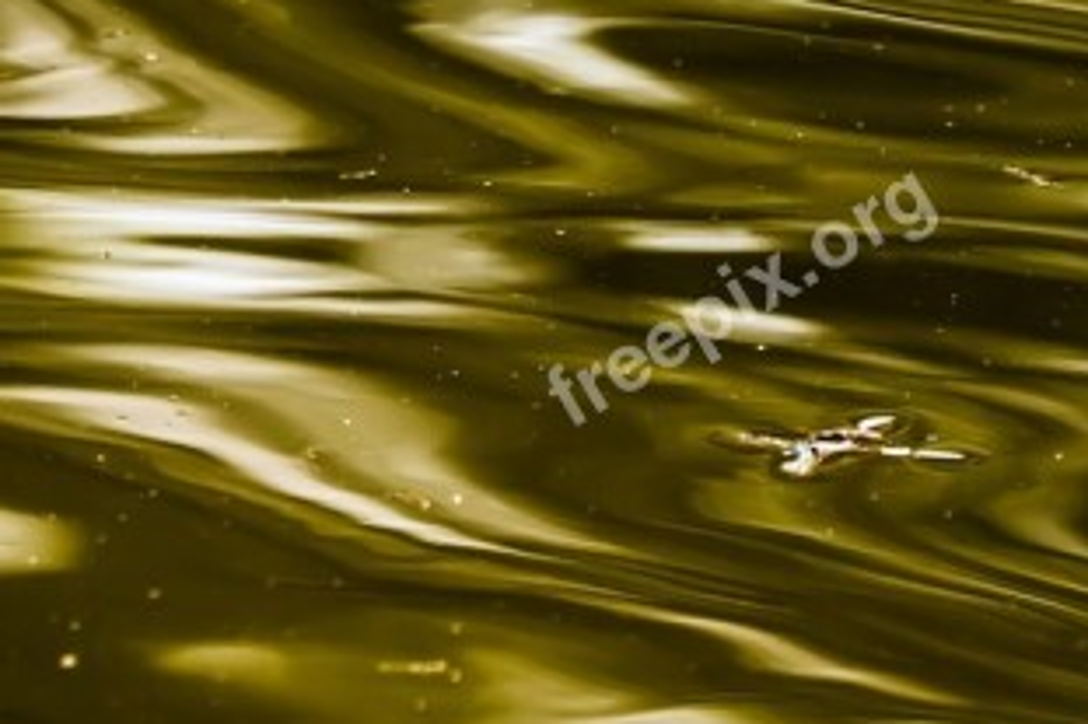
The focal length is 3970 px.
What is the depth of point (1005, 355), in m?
0.952
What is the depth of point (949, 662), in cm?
91.8
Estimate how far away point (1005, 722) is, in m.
0.911
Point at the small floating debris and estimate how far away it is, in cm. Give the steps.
Pixel: (848, 445)
Opposite edges: (718, 445), (970, 452)
Span in pixels = √((970 − 718)² + (452 − 445)²) = 252 px
Actual span ≈ 6.0 cm
Distance from the camera = focal length × actual span / span in pixels = 3970 × 6.0 / 252 = 94.5 cm
